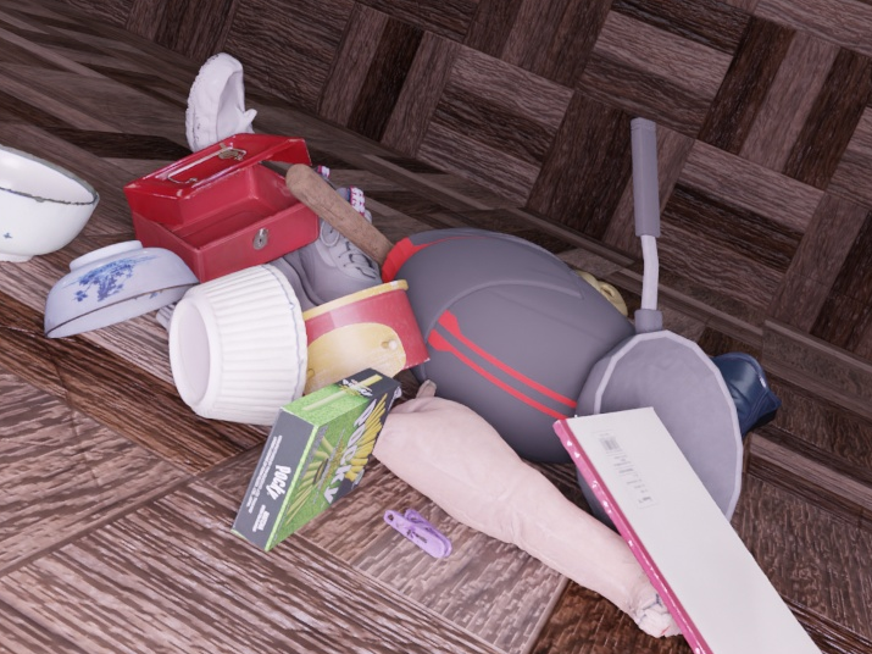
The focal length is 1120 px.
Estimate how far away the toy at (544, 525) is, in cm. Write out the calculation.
Opposite edges: (388, 416), (679, 629)
True size ≈ 25.8 cm
Size in the image = √((679 − 388)² + (629 − 416)²) = 361 px
Depth = focal length × true size ÷ size in the image = 1120 × 25.8 ÷ 361 = 80.0 cm
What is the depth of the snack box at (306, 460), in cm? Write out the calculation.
Opposite edges: (351, 376), (269, 550)
True size ≈ 12.0 cm
Size in the image = √((351 − 269)² + (550 − 376)²) = 192 px
Depth = focal length × true size ÷ size in the image = 1120 × 12.0 ÷ 192 = 70.0 cm
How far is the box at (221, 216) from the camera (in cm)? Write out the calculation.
Opposite edges: (131, 218), (310, 163)
True size ≈ 18.6 cm
Size in the image = √((310 − 131)² + (218 − 163)²) = 187 px
Depth = focal length × true size ÷ size in the image = 1120 × 18.6 ÷ 187 = 111.4 cm
